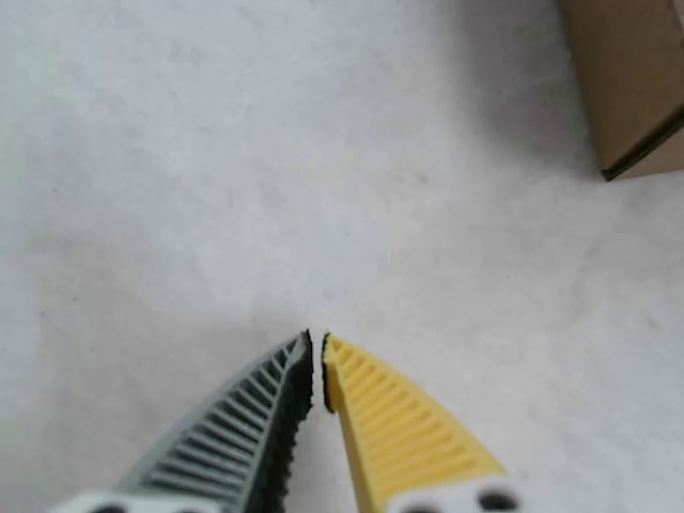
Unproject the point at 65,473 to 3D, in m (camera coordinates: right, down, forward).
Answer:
(-0.102, 0.079, 0.177)

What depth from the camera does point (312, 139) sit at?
186mm

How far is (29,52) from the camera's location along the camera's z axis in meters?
0.207

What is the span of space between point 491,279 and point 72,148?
17.3 cm

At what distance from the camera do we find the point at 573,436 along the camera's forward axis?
16.1cm

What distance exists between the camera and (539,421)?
6.42 inches

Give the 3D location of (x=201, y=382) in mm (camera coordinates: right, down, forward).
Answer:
(-52, 46, 177)

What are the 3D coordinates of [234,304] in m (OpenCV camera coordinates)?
(-0.041, 0.017, 0.180)

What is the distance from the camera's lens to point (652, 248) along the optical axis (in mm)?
167

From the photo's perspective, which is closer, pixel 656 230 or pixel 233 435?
pixel 233 435

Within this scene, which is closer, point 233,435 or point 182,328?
point 233,435

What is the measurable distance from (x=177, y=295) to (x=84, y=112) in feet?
0.287

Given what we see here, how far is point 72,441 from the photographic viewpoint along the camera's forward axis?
178 millimetres

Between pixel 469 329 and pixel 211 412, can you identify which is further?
pixel 469 329

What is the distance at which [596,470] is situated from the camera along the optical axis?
0.159 metres

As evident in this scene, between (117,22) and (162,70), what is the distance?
32 mm

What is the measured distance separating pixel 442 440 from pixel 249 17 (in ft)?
0.590

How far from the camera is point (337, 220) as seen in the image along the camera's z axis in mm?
180

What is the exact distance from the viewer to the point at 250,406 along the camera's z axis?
0.332 ft

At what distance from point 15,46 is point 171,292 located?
133 mm

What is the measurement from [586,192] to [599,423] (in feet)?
0.260
